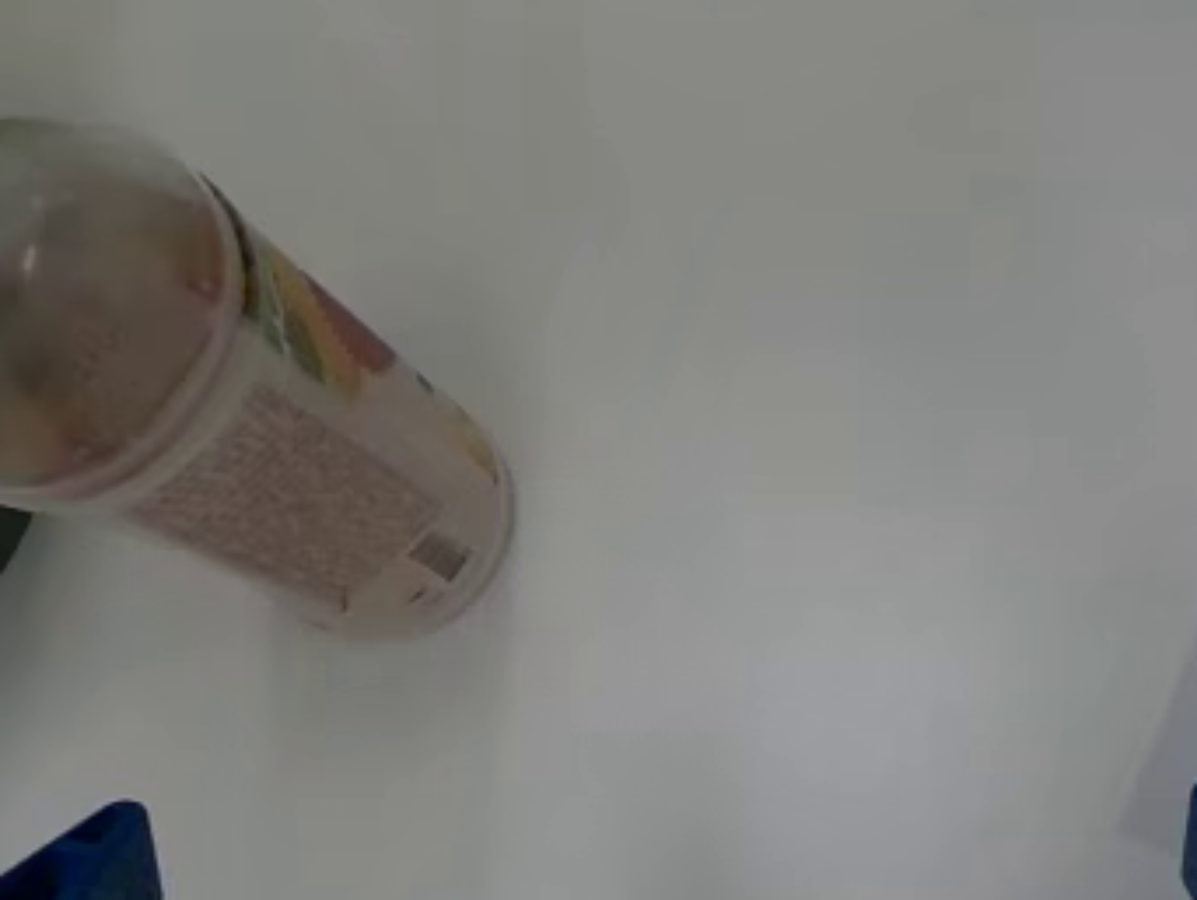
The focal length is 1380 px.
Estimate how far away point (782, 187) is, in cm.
37.8
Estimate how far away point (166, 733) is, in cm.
37.0
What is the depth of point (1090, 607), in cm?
32.8
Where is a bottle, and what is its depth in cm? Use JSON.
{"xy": [43, 316], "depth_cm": 20.8}
